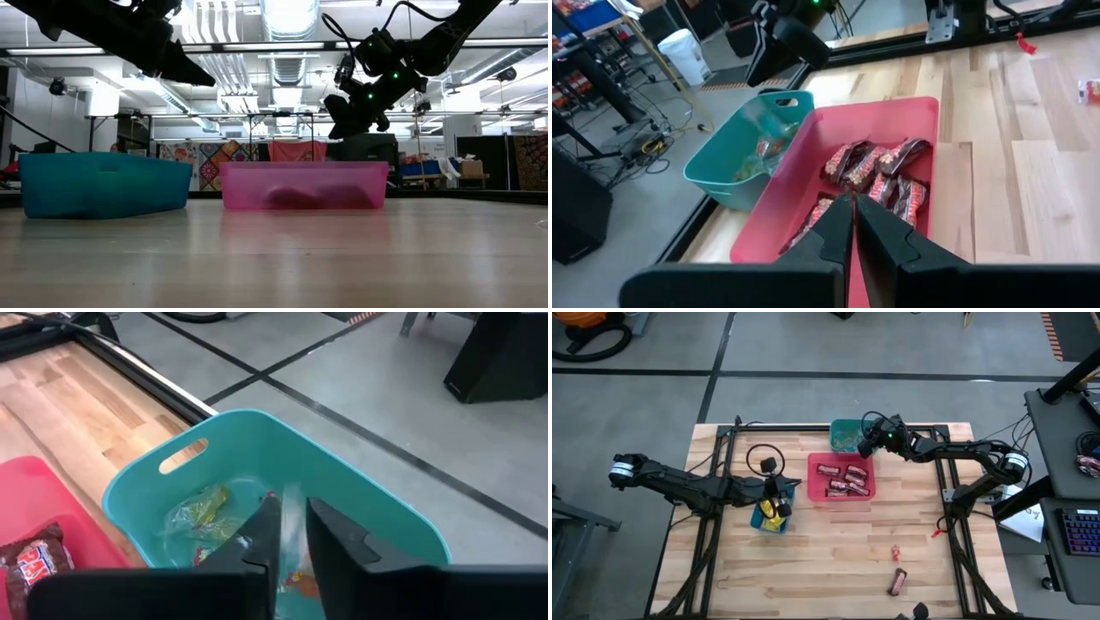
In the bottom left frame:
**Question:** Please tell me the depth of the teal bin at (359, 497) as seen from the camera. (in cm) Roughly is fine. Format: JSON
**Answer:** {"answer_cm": 21}

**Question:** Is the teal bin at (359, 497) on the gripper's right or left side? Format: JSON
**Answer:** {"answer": "right"}

